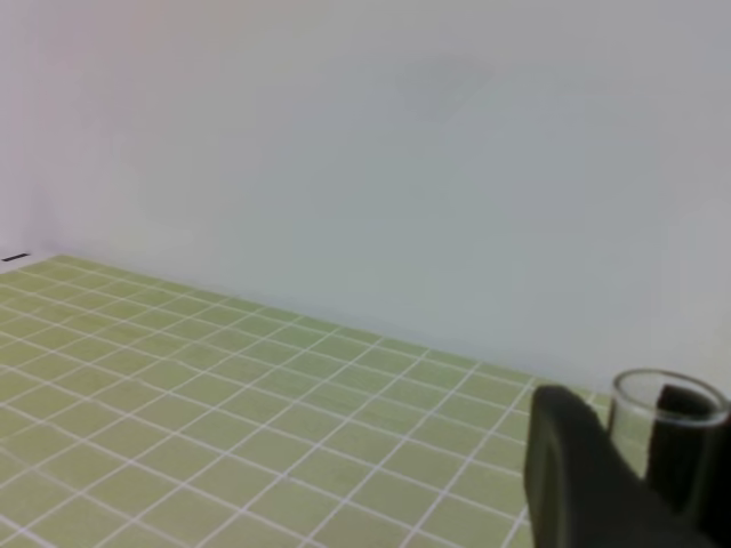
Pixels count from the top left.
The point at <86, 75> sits 74.9 centimeters from the camera.
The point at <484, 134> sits 53.9 centimeters from the camera.
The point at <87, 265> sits 82.5 centimeters from the camera.
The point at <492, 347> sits 59.4 centimeters from the camera.
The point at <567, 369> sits 56.5 centimeters from the camera.
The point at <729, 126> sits 45.3 centimeters from the camera.
